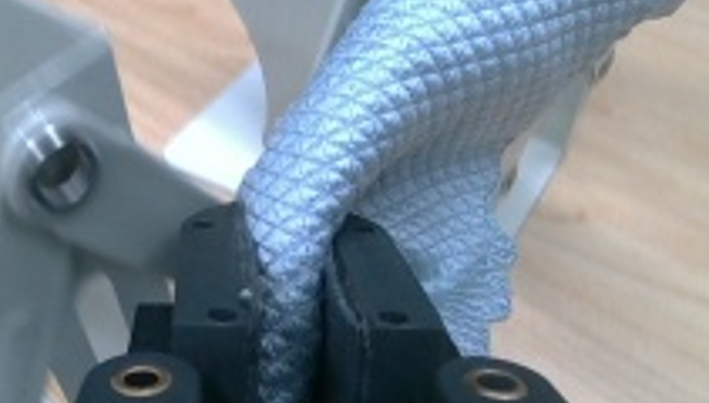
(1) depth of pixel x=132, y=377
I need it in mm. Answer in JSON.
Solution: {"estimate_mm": 70}
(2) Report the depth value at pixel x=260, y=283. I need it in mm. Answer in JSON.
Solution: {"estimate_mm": 93}
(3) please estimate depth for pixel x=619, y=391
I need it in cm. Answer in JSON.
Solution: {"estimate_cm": 23.0}
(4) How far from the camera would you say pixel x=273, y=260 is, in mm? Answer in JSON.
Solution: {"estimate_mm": 95}
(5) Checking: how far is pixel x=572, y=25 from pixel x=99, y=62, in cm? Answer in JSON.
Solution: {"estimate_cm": 6.3}
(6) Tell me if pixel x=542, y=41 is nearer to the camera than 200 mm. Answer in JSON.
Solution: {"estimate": true}
